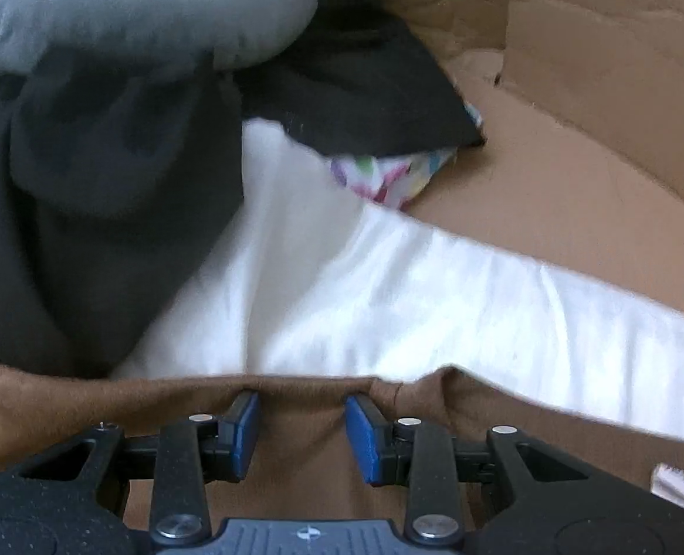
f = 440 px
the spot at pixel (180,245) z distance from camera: 0.15 m
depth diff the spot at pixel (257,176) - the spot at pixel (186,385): 0.04 m
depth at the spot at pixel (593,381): 0.15 m
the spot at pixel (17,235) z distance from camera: 0.14 m
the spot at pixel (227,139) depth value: 0.16 m
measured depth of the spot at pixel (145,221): 0.14 m
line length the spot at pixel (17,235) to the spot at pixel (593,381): 0.23 m
